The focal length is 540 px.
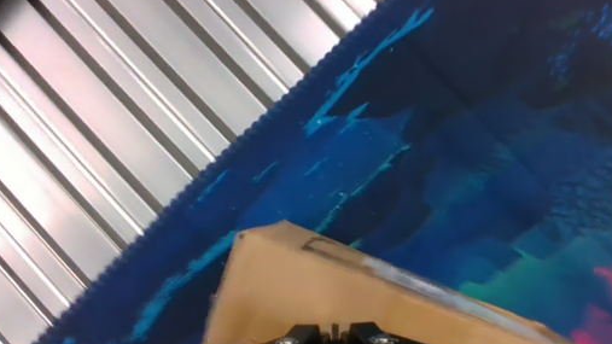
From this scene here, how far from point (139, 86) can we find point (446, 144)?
24.4cm

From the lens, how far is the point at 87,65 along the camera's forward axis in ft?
1.466

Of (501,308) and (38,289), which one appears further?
(38,289)

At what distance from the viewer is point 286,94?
1.411 feet

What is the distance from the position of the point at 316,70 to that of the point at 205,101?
9.0cm

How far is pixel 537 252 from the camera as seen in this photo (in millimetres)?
401

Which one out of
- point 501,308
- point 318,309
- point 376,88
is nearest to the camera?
point 318,309

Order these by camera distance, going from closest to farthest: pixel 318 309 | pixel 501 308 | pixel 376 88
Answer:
pixel 318 309, pixel 501 308, pixel 376 88

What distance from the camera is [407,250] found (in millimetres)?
410

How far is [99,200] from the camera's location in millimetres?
436

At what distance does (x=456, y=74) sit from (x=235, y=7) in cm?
18.1

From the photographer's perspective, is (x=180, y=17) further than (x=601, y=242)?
Yes

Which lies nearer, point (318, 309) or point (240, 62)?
point (318, 309)

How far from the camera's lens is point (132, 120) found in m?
0.440

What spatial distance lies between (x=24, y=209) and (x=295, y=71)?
238mm

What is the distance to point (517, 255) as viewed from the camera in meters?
0.402

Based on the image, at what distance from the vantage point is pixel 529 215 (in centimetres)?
40.4

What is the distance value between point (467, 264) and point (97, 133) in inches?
12.01

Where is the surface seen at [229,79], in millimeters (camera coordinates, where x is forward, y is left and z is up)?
(435, 59, 73)

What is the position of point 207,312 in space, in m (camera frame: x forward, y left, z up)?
(0.420, 0.076, -0.107)

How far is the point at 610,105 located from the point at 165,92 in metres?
0.342

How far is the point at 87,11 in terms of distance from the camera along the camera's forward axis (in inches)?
17.74

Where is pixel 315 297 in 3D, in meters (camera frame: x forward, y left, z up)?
(0.254, -0.004, -0.059)
